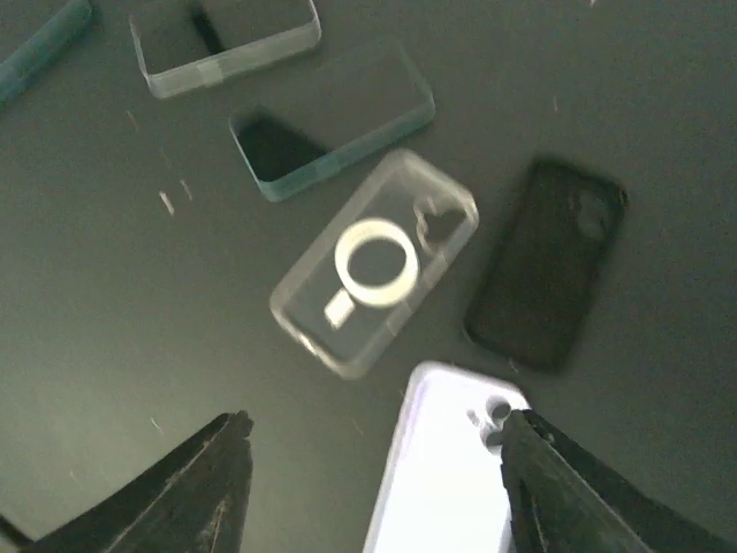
Along the direction of approach, how far does the black case at 527,310 lie ahead of the tips? Use a full sentence.
The axial distance from the jaws to the black case at 527,310 is 0.194 meters.

The gripper must shift which way to line up with the black case at 527,310, left or right? Use a full sentence.
The black case at 527,310 lies to the gripper's right.

